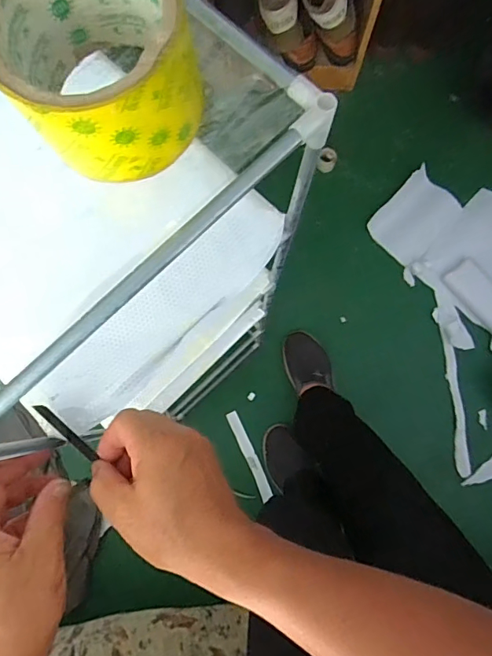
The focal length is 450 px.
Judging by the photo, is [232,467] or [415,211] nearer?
[232,467]

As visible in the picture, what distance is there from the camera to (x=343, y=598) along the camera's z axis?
0.264 meters

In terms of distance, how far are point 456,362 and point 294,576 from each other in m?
0.986

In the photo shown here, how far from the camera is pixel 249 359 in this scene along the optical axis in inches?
44.05

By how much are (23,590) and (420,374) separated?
1.046 metres

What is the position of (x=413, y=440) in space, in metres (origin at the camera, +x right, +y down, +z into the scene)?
(0.421, 0.281, 1.136)

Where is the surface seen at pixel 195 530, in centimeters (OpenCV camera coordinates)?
(-3.2, 13.0, 29.0)

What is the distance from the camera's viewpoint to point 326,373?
1.063 meters

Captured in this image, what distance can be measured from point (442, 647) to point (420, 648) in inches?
0.44

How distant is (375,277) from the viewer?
1.202 metres

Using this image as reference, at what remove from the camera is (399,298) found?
3.865ft

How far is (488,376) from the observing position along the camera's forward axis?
3.619 feet

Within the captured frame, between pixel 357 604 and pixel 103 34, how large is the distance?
35.2 cm

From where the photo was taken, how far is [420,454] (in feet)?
3.693

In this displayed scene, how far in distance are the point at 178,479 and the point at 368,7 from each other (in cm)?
114.5

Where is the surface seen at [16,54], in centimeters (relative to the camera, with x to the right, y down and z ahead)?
(-10.9, -13.0, 21.6)

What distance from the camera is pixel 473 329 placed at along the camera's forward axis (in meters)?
1.133

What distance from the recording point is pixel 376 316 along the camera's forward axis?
3.911 feet

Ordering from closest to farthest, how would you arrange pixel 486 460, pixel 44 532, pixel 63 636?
pixel 44 532, pixel 63 636, pixel 486 460

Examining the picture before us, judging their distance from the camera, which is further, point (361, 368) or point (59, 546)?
point (361, 368)

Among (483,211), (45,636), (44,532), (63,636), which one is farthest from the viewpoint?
(483,211)

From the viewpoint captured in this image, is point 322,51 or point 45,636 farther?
point 322,51

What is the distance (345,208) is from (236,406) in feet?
1.966
